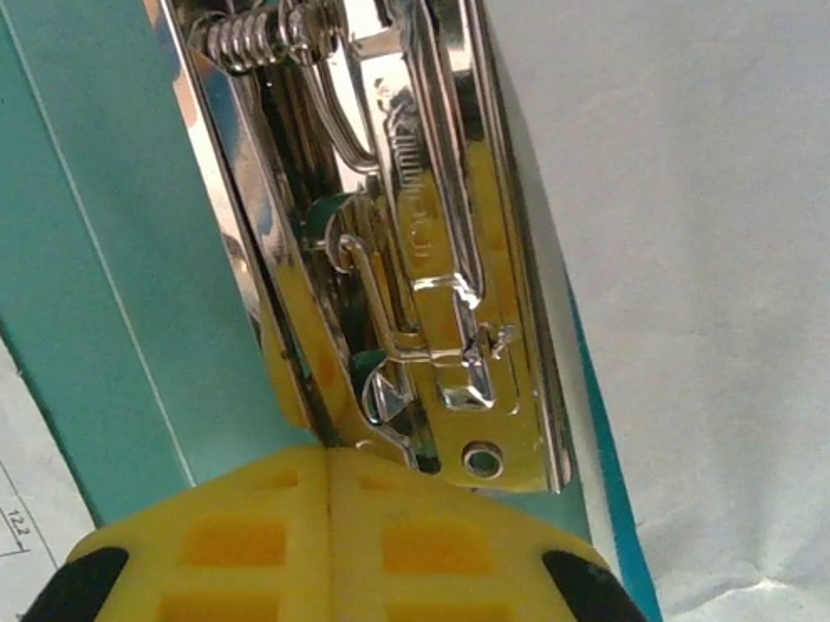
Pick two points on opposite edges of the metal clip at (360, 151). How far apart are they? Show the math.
True size: about 3.5 cm
Edge pixels: (212, 199), (514, 103)
Size in pixels = sqrt((514 - 212)^2 + (199 - 103)^2) = 317 px
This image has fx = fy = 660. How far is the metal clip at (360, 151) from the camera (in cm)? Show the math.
Depth = focal length * true size / size in pixels = 660 * 3.5 / 317 = 7.3 cm
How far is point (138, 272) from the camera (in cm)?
8.9
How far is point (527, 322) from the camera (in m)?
0.08
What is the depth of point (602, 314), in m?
0.07
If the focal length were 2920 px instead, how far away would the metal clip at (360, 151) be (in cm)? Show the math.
Depth = focal length * true size / size in pixels = 2920 * 3.5 / 317 = 32.2 cm
